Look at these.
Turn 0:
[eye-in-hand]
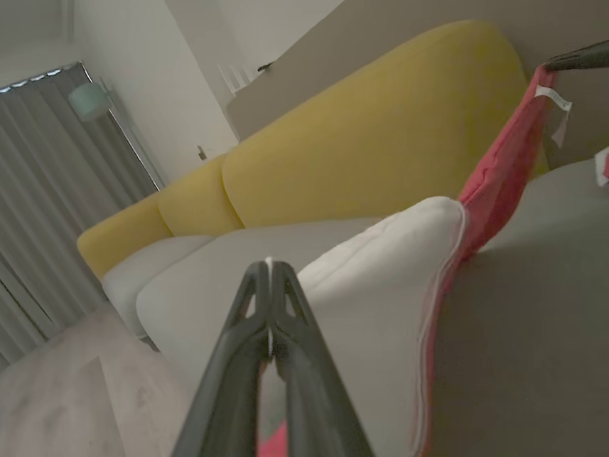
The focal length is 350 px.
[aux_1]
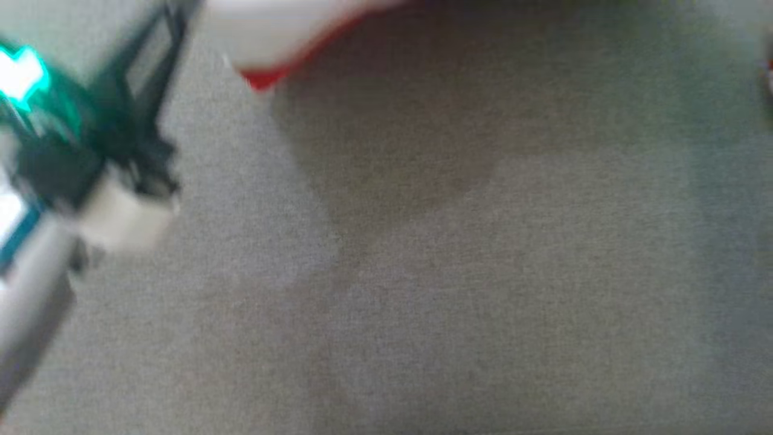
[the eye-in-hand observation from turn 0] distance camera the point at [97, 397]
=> Around 4.5 feet.
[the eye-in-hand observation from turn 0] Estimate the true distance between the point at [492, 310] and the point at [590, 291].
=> Roughly 0.3 feet.
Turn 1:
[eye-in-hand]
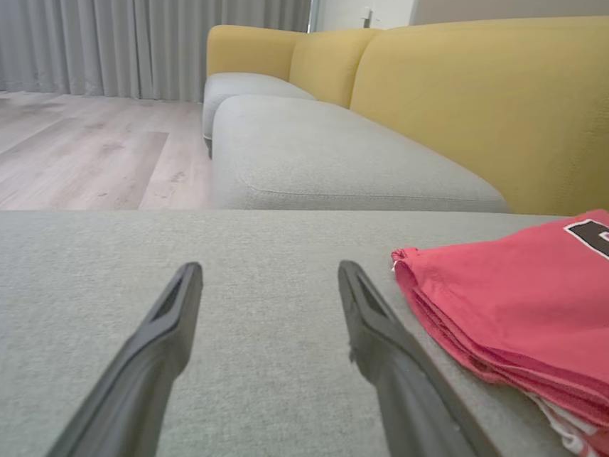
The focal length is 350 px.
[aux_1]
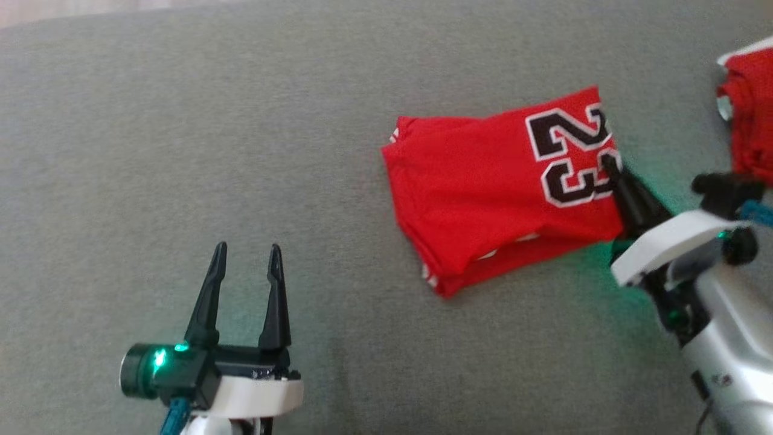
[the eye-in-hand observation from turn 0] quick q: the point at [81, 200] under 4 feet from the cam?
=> No
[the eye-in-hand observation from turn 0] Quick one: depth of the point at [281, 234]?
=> The point at [281, 234] sits about 3.4 feet away.
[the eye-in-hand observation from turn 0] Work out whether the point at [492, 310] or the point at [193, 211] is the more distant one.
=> It's the point at [193, 211].
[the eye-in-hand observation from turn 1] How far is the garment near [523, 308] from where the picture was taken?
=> Somewhere near 0.7 feet.
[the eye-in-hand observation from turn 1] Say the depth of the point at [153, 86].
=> 10.3 feet, roughly.
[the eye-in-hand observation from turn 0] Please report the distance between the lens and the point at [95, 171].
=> Close to 9.9 feet.
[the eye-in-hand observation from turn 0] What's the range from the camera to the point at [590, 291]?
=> Roughly 1.1 feet from the viewpoint.
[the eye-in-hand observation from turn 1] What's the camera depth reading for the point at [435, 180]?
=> Around 2.2 feet.
